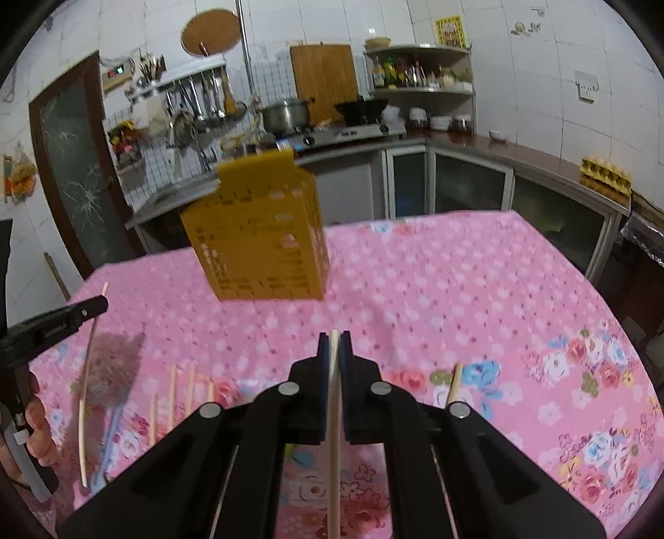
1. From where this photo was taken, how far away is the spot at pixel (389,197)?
129 cm
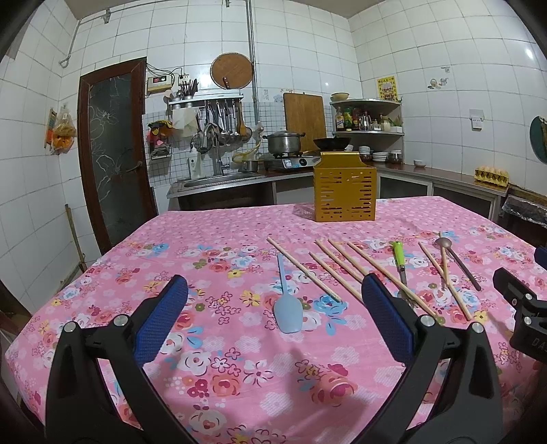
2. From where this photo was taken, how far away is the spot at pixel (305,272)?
30 cm
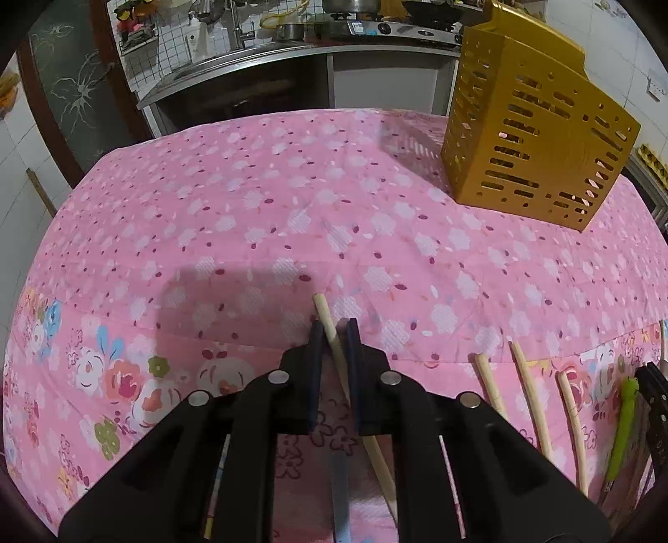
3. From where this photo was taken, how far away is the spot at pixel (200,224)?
17 cm
